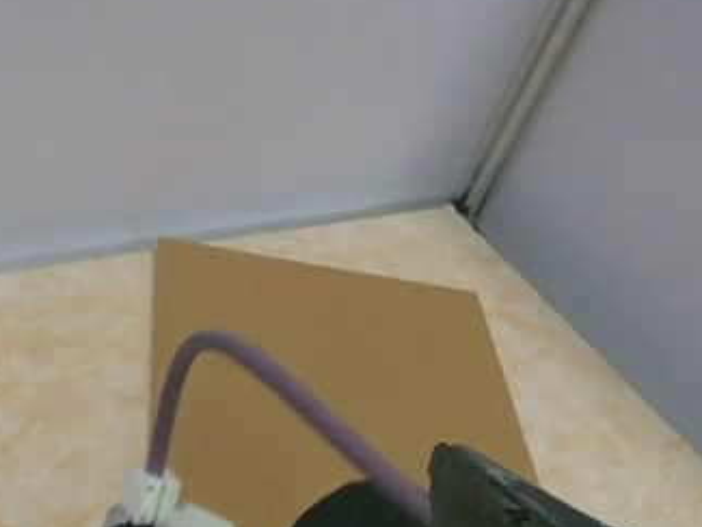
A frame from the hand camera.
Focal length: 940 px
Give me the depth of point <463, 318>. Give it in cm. 88.5
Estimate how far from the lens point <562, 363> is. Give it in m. 0.884
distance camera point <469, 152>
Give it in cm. 104.6
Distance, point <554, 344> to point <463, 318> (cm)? 8.8
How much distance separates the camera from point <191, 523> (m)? 0.361
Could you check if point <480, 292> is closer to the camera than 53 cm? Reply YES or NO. NO
